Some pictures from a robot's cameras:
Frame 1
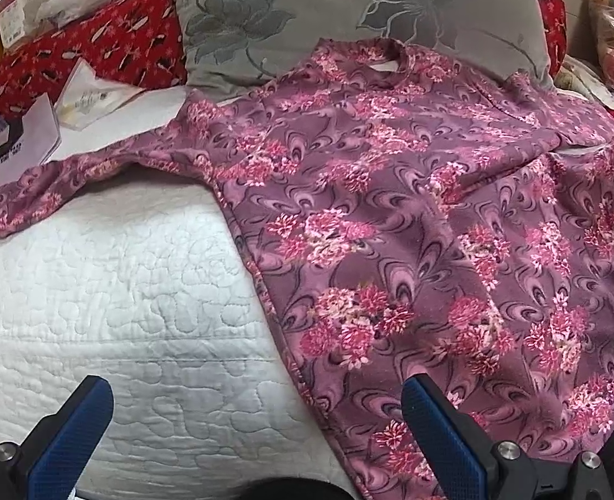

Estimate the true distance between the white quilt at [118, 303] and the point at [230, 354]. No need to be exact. about 0.11 m
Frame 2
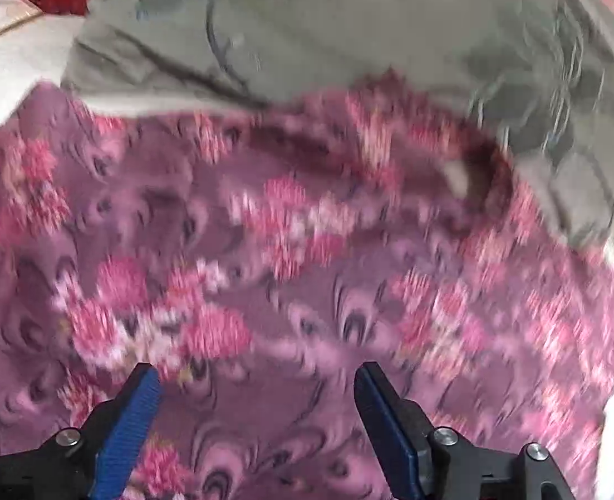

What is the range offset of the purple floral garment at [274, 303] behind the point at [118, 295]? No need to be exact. about 0.02 m
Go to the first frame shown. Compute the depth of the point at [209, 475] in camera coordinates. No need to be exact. about 0.19 m
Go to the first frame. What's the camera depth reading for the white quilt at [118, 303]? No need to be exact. about 0.24 m
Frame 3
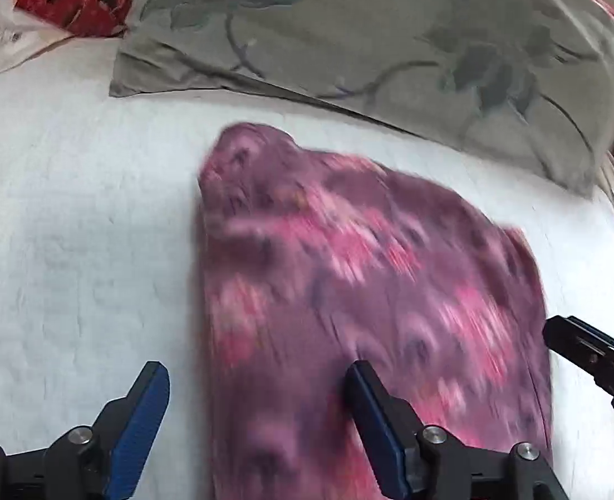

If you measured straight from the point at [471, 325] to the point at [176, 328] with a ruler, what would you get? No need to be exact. about 0.15 m
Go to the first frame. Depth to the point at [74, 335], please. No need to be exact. about 0.23 m
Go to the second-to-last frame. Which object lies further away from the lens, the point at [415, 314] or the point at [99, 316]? the point at [415, 314]
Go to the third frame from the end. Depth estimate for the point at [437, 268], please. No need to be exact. about 0.23 m
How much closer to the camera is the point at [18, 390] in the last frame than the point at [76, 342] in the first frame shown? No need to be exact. 0.12 m
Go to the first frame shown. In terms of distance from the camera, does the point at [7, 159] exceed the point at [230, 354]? yes
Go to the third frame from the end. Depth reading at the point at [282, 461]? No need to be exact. about 0.20 m
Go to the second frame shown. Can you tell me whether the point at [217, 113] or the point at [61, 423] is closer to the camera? the point at [61, 423]
